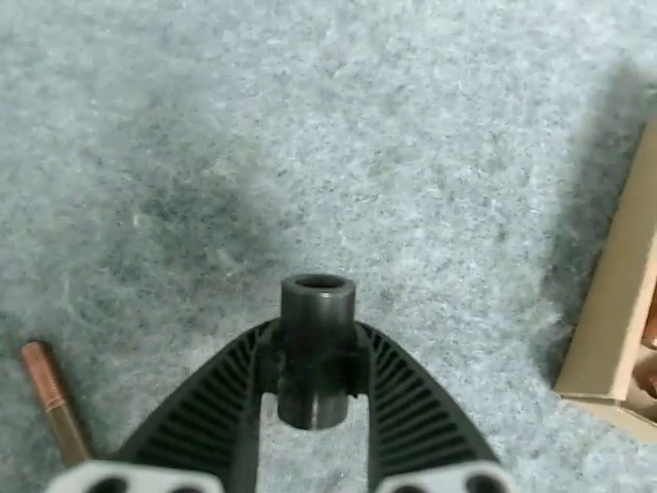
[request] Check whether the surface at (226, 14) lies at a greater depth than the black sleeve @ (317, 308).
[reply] Yes
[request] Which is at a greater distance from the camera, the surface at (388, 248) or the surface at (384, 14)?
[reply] The surface at (384, 14)
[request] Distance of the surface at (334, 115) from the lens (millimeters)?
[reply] 223 mm
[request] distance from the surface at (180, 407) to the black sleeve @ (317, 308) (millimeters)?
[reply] 37 mm
